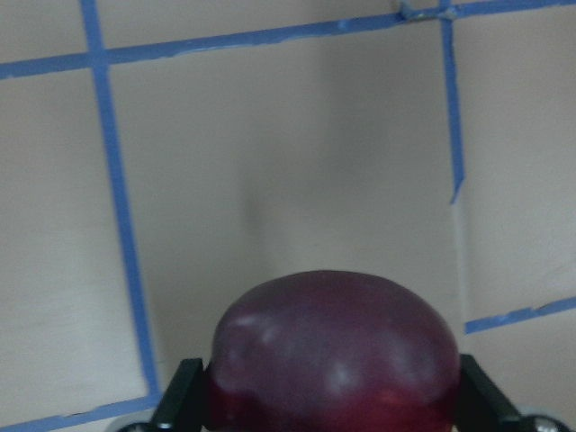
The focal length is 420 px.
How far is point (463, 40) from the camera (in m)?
0.306
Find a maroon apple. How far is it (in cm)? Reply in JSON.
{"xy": [322, 350], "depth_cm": 13.1}
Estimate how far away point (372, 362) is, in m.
0.128
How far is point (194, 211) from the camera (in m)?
0.288
